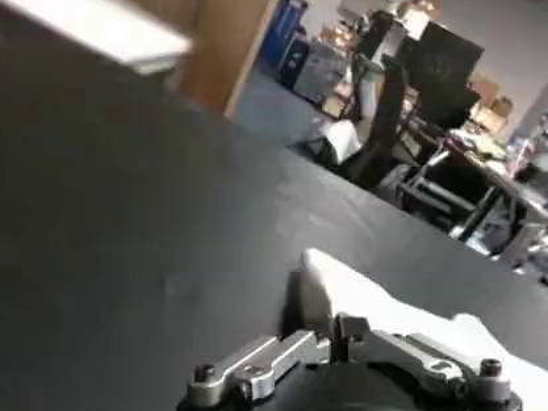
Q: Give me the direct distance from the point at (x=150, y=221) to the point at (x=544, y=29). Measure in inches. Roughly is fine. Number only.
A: 300
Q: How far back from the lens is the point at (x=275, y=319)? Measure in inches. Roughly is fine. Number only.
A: 10
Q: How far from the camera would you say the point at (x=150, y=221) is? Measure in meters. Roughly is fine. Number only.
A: 0.29
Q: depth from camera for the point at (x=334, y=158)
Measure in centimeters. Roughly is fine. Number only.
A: 354
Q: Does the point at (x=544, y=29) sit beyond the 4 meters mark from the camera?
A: Yes
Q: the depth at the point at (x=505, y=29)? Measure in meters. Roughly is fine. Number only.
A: 6.38
